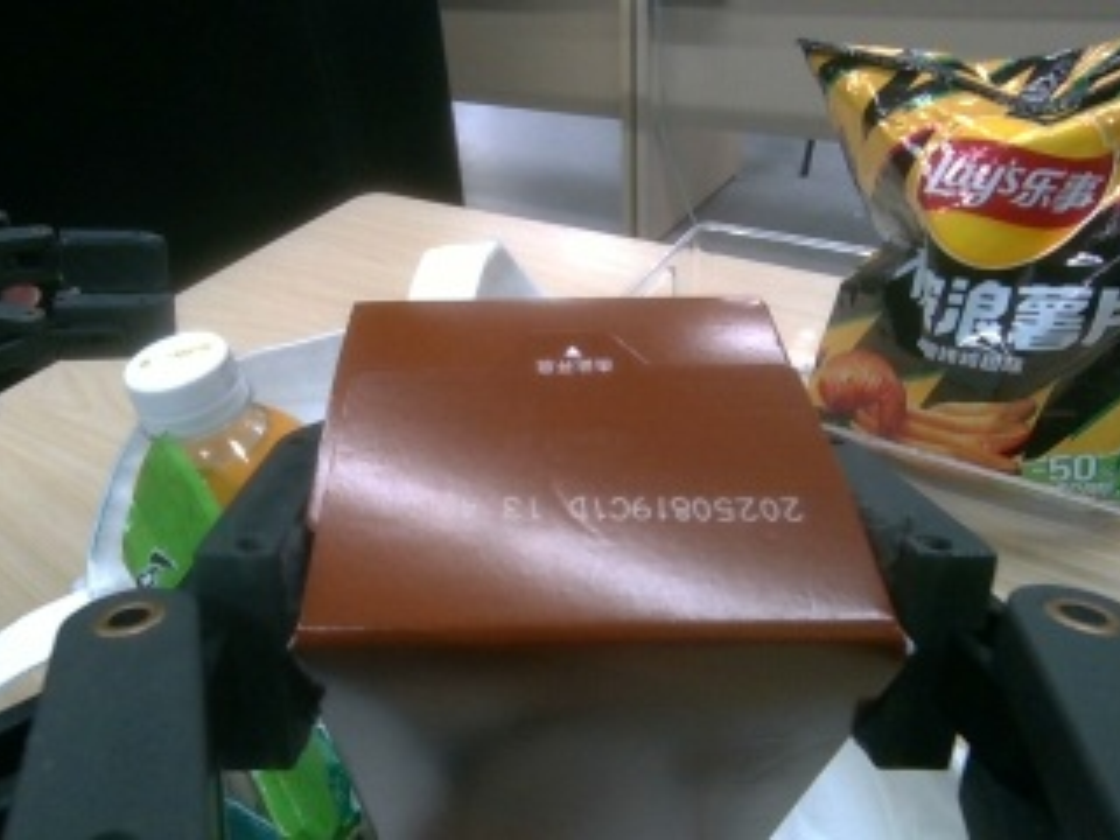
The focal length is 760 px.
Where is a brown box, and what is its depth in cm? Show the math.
Pixel: (600, 638)
Edge pixels: (313, 568), (873, 568)
Size in pixels = 873 - 313 = 560 px
True size ≈ 5.2 cm
Distance = focal length × true size / size in pixels = 760 × 5.2 / 560 = 7.1 cm
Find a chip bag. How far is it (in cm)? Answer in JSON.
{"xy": [1044, 166], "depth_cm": 25.1}
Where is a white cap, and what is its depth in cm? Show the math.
Pixel: (187, 386)
Edge pixels: (134, 408), (237, 364)
Size in pixels = √((237 - 134)² + (408 - 364)²) = 112 px
True size ≈ 2.9 cm
Distance = focal length × true size / size in pixels = 760 × 2.9 / 112 = 19.7 cm
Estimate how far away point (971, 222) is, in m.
0.260
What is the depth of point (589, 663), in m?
0.068
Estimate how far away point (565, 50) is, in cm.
166.8
